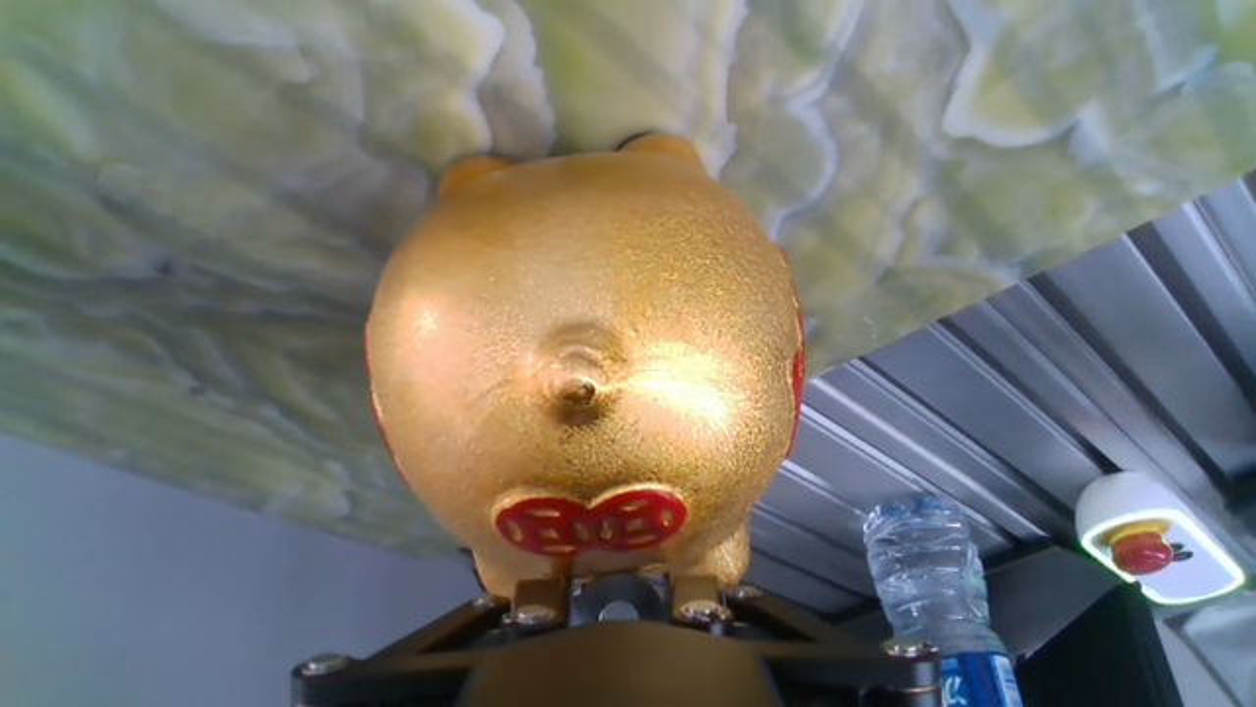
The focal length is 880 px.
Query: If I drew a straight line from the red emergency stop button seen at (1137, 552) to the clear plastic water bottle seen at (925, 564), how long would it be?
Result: About 11.2 centimetres.
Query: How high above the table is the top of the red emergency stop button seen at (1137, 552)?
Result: About 4.9 centimetres.
